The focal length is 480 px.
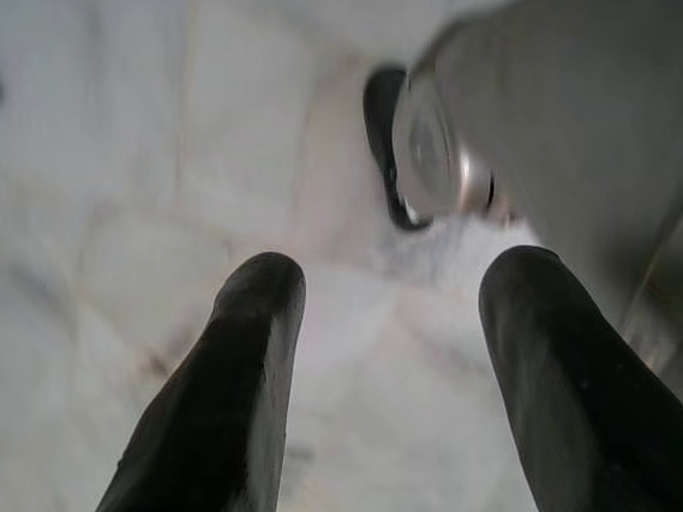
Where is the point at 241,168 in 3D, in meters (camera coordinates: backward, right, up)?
(-0.562, -0.114, 0.101)

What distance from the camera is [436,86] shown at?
0.231 m

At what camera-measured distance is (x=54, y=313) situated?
0.646 metres

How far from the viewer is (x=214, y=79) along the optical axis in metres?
0.537

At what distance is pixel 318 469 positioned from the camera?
2.319 ft

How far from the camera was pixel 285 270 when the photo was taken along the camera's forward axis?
9.6 centimetres

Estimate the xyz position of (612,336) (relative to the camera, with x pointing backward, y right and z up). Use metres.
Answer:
(-0.068, 0.040, -0.012)

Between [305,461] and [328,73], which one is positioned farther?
[305,461]

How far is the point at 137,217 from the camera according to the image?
1.928 ft

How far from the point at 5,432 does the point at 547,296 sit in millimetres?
938

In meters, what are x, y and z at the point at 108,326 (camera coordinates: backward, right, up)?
(-0.641, -0.306, -0.094)

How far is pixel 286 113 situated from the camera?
21.39 inches

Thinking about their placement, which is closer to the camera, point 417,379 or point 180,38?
point 180,38

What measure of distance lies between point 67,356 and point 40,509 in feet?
1.171

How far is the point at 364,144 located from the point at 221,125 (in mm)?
163

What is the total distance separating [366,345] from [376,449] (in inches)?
6.79

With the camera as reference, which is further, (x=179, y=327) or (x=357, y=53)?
(x=179, y=327)

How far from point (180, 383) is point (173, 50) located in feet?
1.805

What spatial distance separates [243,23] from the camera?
0.520 m

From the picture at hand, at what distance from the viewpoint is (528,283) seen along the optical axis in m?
0.086

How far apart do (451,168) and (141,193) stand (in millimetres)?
450
